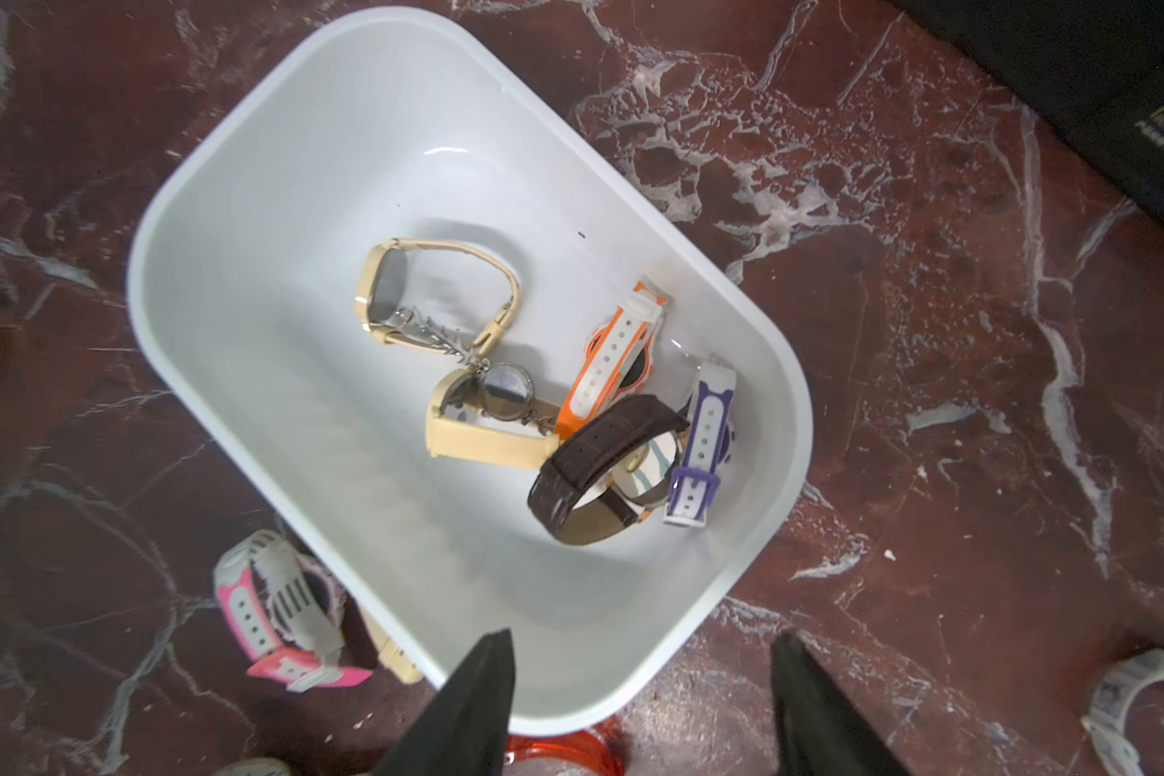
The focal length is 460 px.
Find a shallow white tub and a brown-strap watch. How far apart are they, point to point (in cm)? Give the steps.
Shallow white tub: at (210, 182), depth ≈ 17.8 cm
Brown-strap watch: at (597, 470), depth ≈ 16.5 cm
Gap across the image ≈ 18.4 cm
Depth gap = 17.8 - 16.5 = 1.3 cm
Distance = sqrt(gap across the image^2 + depth gap^2) = sqrt(18.4^2 + 1.3^2) = 18.4 cm
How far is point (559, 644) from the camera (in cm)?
19.3
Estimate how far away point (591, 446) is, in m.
0.167
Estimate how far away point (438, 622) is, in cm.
16.6
